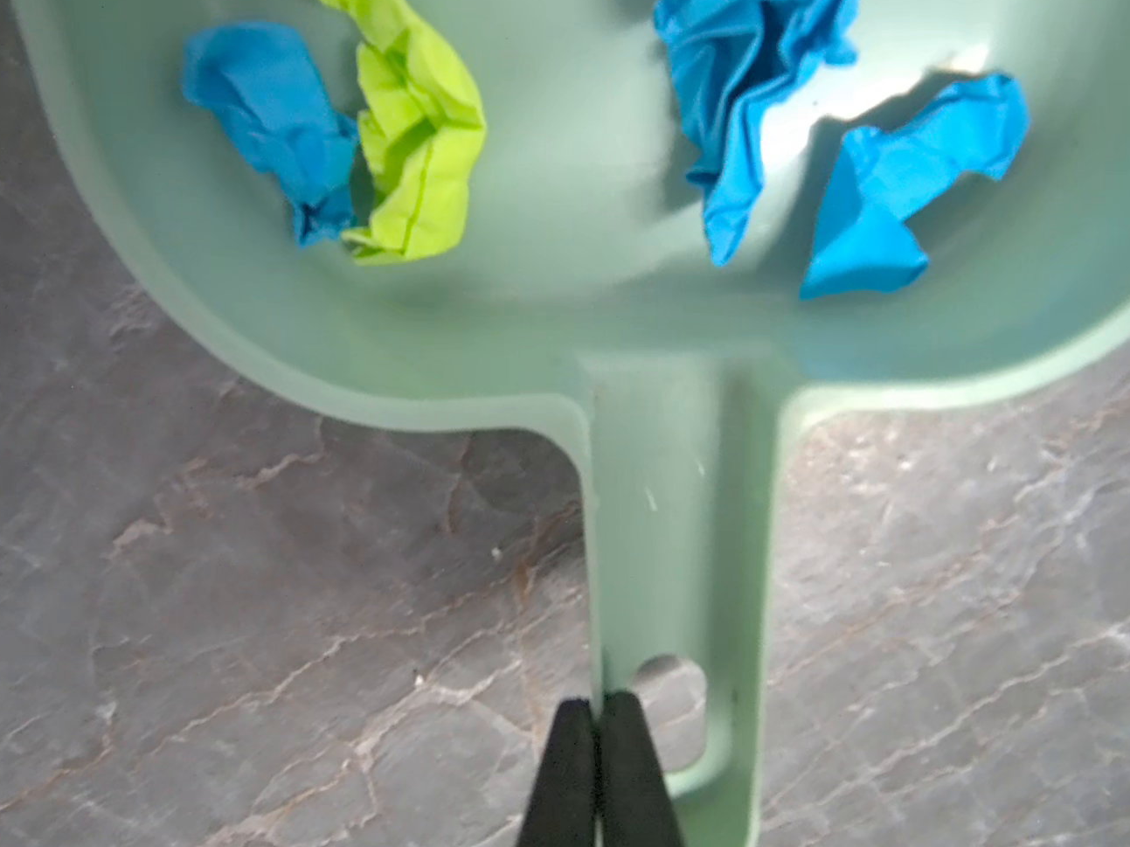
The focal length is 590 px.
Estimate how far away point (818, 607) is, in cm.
12.2
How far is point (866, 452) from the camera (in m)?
0.112
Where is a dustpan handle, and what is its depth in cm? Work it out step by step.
Position in the image: (682, 469)
Edges: (593, 614), (765, 625)
Apparent span = sqrt((765 - 593)^2 + (625 - 614)^2) = 172 px
Actual span: about 2.7 cm
Distance from the camera = focal length * actual span / apparent span = 590 * 2.7 / 172 = 9.3 cm
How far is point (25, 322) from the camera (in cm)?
10.4
